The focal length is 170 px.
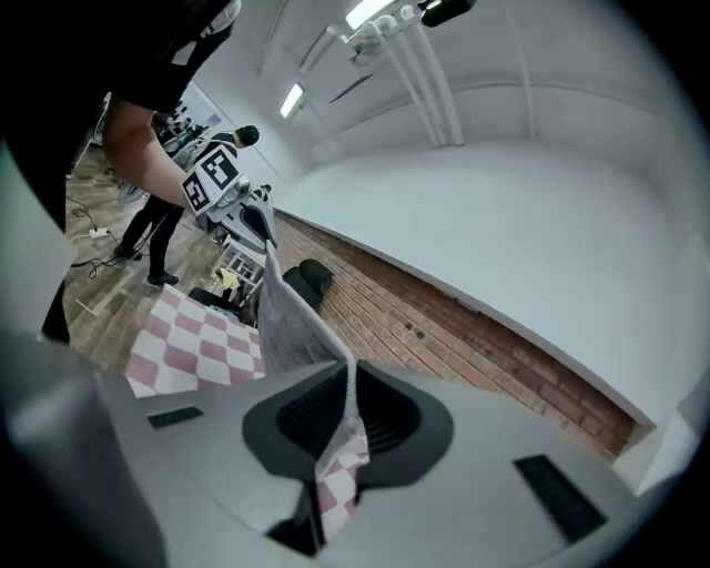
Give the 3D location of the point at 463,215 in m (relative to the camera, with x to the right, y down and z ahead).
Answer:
(0.566, -0.346, 0.766)

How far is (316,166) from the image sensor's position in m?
3.70

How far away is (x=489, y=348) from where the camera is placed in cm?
53.6

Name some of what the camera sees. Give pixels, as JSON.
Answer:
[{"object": "towel", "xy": [285, 321]}]

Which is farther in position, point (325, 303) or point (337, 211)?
point (337, 211)

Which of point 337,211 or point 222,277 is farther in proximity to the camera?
point 337,211

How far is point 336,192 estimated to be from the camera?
1867 millimetres

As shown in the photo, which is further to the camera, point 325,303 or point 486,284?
point 325,303

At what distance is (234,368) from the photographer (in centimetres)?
38.8

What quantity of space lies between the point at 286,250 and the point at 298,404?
2.21 meters

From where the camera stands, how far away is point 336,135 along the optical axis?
2.55 m

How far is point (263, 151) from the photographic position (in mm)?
3179

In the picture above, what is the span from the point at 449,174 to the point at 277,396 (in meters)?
1.43

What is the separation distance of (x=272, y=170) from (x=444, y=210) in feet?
14.43

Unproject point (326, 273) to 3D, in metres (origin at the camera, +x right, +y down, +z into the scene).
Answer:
(-0.204, -0.053, 1.150)

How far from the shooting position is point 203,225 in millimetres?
213

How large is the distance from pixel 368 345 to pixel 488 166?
4.584ft

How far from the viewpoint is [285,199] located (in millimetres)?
3348
